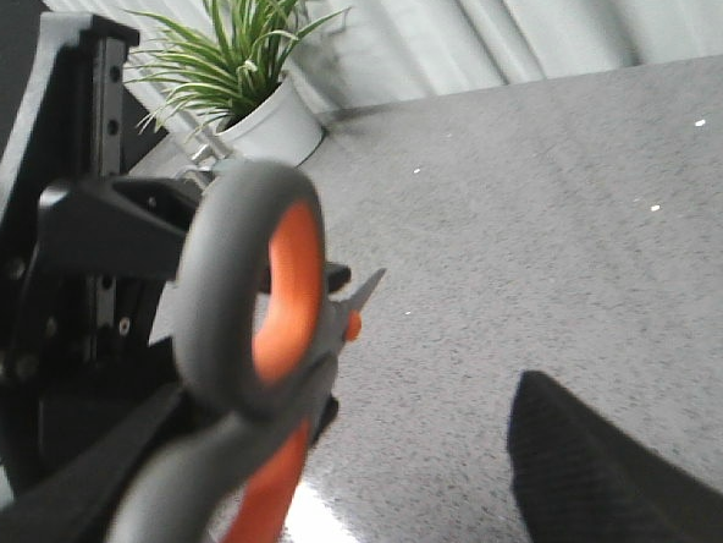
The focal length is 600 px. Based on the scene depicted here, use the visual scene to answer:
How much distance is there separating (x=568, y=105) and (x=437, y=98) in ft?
0.974

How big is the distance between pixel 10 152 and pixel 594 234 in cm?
44.4

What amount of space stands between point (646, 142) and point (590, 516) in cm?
52.9

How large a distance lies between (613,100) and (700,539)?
24.89 inches

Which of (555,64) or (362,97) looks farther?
(362,97)

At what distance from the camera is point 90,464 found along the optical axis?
0.084 meters

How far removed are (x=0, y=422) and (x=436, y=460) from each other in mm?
317

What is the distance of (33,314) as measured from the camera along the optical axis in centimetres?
16.9

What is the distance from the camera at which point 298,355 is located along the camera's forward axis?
10.2 centimetres

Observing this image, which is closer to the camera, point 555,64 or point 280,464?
point 280,464

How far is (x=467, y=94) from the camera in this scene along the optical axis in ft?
2.851

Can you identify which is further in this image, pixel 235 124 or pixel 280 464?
pixel 235 124

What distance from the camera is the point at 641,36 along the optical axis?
625mm

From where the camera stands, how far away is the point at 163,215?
0.162m

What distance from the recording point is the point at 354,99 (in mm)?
1081

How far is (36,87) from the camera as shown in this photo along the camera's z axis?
0.165 metres

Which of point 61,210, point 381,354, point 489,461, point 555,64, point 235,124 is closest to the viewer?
point 61,210

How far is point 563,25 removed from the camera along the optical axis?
67.1cm

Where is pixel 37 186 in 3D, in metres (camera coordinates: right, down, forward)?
(-0.089, -0.023, 0.164)

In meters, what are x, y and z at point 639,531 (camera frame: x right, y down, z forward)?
(0.033, 0.031, 0.072)

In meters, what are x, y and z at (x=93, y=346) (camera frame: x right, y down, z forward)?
(-0.083, 0.023, 0.186)

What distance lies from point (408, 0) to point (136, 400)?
743mm

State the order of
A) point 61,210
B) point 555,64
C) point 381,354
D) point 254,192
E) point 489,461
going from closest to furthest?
1. point 254,192
2. point 61,210
3. point 489,461
4. point 381,354
5. point 555,64
